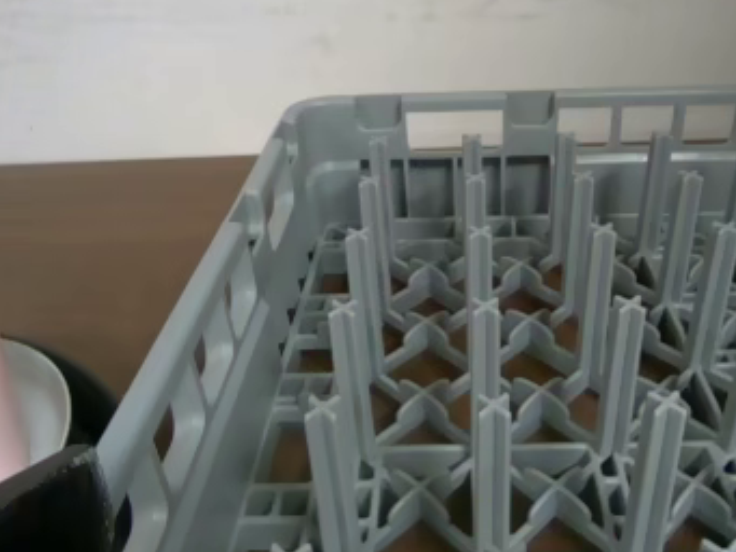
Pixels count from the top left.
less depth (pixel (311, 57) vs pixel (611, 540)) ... pixel (611, 540)
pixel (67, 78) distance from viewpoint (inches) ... 24.1
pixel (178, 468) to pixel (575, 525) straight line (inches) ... 5.8
